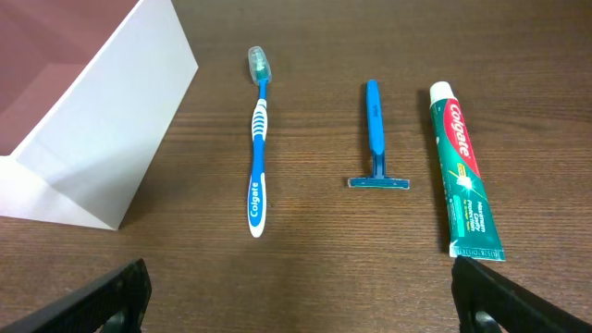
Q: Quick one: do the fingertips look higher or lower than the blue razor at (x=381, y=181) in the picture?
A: lower
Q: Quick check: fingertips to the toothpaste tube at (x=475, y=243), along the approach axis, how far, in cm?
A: 7.8 centimeters
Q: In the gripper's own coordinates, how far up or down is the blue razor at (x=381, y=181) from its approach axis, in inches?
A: 1.2 inches down
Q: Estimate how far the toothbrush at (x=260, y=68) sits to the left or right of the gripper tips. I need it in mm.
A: 33 millimeters left
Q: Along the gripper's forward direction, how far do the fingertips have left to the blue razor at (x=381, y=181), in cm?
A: 12.0 centimeters
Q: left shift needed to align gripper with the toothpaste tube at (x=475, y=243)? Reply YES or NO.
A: NO
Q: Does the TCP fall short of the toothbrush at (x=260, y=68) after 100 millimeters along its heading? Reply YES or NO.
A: YES
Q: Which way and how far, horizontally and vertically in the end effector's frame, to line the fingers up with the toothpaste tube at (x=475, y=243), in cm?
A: 11.3 centimeters right / 5.0 centimeters down
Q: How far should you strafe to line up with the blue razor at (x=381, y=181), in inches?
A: 2.5 inches right
